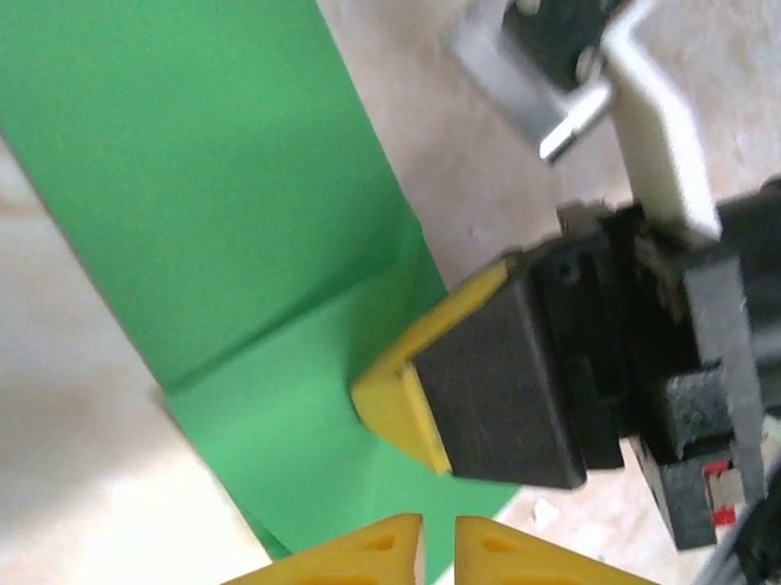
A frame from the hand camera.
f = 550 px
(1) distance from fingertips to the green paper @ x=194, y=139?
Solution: about 4.9in
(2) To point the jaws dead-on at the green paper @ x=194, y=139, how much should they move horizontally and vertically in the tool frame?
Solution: left 2.7in, then up 2.2in
